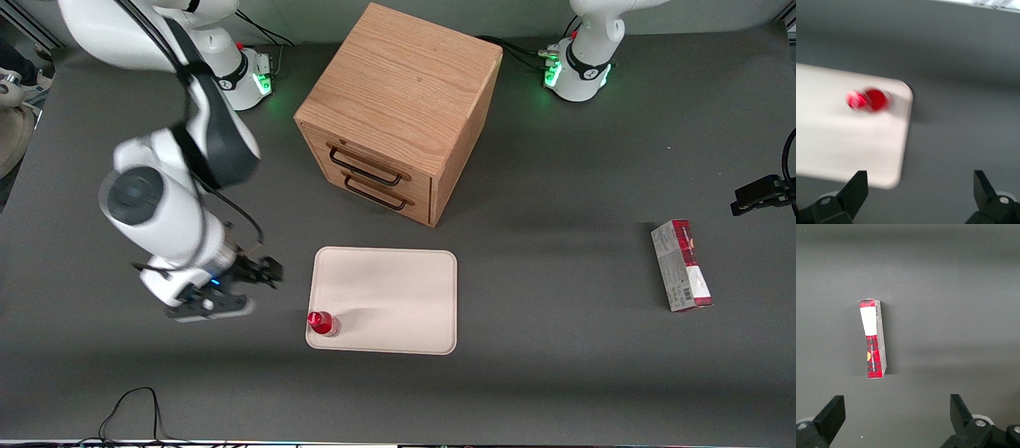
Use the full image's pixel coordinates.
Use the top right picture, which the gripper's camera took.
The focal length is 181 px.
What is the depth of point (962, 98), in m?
0.457
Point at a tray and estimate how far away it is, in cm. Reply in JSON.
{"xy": [820, 144], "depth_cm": 44.9}
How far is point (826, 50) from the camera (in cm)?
43.8
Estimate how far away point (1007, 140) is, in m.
0.467
